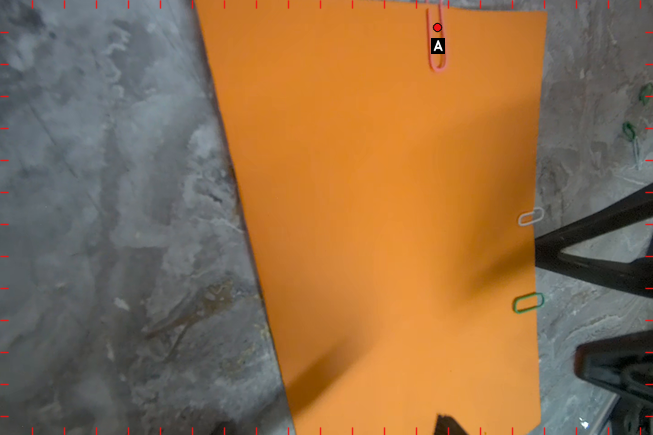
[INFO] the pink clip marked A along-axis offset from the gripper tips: 8.2 cm.
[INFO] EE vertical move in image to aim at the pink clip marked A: Up.
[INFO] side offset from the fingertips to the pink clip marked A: Right 3.9 cm.
